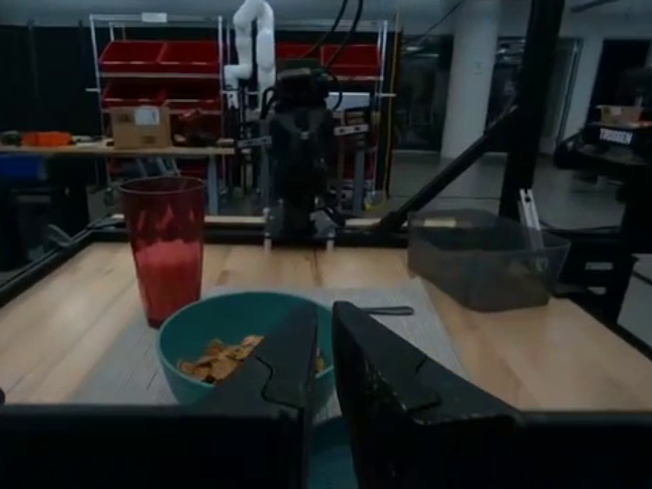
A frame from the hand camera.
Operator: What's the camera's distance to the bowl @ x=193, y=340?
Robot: That's 15.0 inches.
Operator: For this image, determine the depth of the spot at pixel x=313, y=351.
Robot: 3.1 inches.
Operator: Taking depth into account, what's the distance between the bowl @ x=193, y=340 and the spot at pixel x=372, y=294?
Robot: It's about 11.0 inches.
